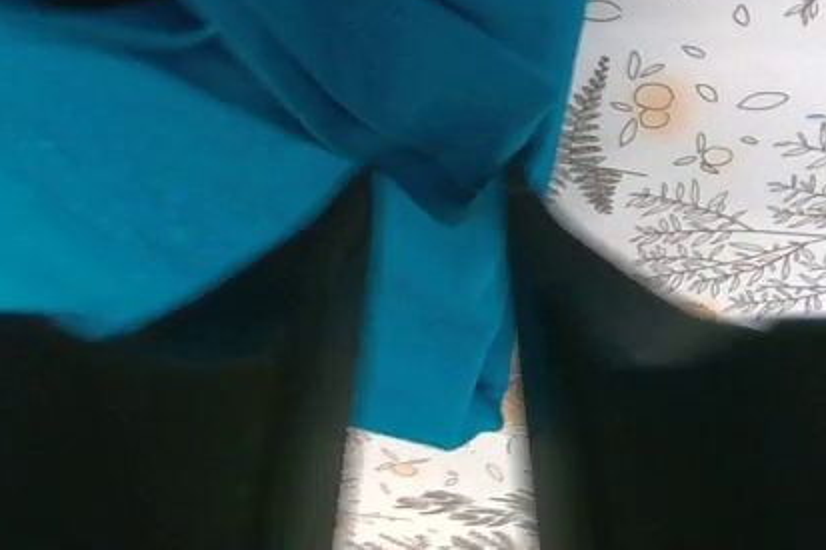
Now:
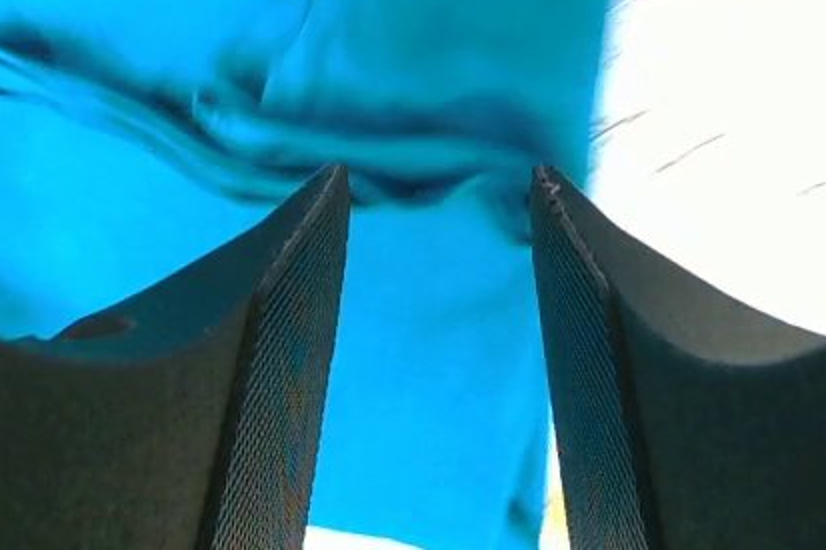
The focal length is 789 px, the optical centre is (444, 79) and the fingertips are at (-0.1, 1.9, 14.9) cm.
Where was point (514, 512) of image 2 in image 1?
[480, 387]
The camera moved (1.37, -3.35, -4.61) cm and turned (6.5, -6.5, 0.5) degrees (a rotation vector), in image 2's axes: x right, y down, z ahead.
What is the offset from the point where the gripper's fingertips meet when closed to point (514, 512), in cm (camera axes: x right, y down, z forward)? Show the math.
In image 1: (480, 387)
Lens distortion: small
Without the rotation = (480, 387) rotated by (-6.5, 6.5, -0.5) degrees = (578, 499)
Shift in x = 578 - 514 = 64 px
Pixels from centre = 578 - 444 = 134 px
Depth = (focal length × move right - pixels from centre × move ahead) / shift = (789 × 1.37 - 134 × (-4.61)) / 64 = (1080.93 - (-617.74)) / 64 = 1698.67 / 64 = 26.5 cm
Right of the camera ≈ 2.4 cm
Down from the camera ≈ 14.7 cm
Offset = (right, down, depth) - fingertips = (2.4, 14.7, 26.5) - (-0.1, 1.9, 14.9) = (2.5, 12.8, 11.6) cm
Between the fingers? no
